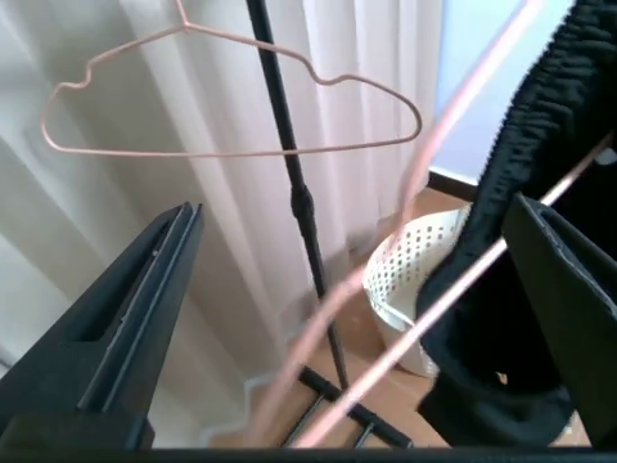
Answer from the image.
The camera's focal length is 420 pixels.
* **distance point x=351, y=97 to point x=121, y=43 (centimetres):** 64
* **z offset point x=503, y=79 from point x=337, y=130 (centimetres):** 21
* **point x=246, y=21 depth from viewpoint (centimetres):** 74
